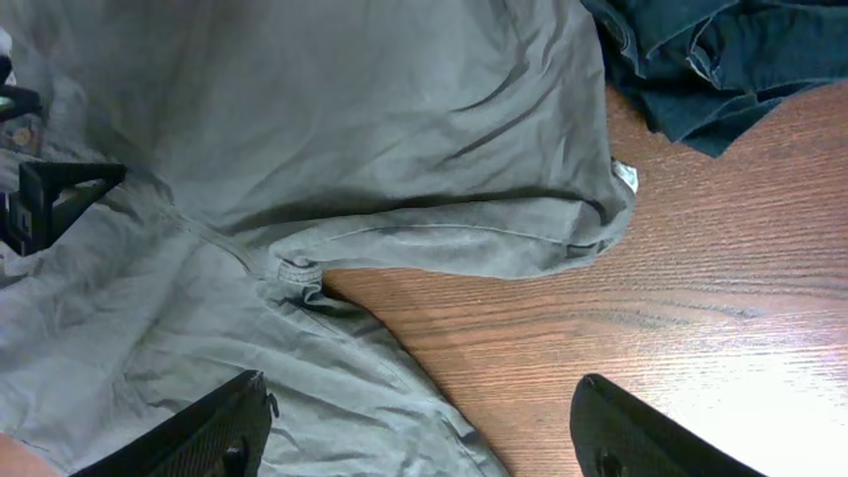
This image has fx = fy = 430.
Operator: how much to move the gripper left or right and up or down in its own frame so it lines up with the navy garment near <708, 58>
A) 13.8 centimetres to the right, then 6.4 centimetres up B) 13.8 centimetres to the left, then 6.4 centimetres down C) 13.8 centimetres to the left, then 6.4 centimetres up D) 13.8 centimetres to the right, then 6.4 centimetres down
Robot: A
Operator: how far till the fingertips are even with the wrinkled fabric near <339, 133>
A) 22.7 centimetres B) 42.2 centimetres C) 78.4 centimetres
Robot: A
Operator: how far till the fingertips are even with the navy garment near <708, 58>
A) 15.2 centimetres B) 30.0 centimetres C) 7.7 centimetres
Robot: A
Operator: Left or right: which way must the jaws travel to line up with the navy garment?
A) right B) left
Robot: A
